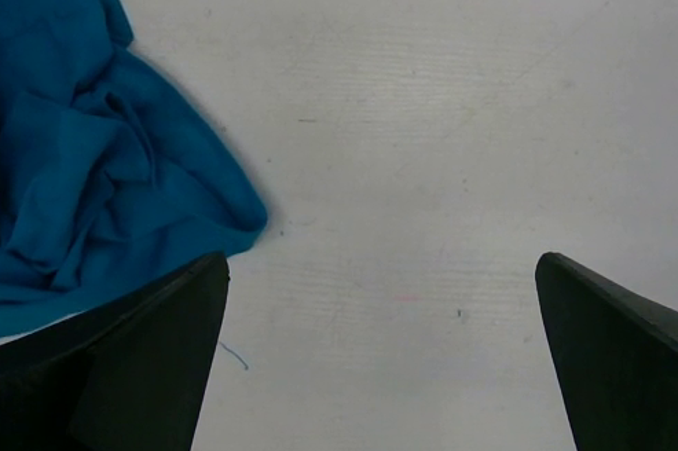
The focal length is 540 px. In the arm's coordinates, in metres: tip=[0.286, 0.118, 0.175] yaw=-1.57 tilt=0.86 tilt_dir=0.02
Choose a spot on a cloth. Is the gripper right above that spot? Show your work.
Cloth: pixel (83, 182)
Going straight down, the gripper lands at: (388, 226)
Error right in the picture ~ -0.151 m
Error up in the picture ~ 0.025 m
Picture right, in the arm's axes = (cos(yaw), sin(yaw)) = (cos(-1.57), sin(-1.57)) = (0.001, -1.000)
Picture up, in the arm's axes = (-sin(yaw), cos(yaw)) = (1.000, 0.001)
Move = error right * picture right + error up * picture up = -0.151 * (0.001, -1.000) + 0.025 * (1.000, 0.001) = (0.025, 0.151) m
Goal = tip + move = (0.286, 0.118) + (0.025, 0.151) = (0.311, 0.269) m
Length of the move = sqrt(0.025**2 + 0.151**2) = 0.153 m
Lined up (within 0.02 m)? 0.153 >= 0.02, so no
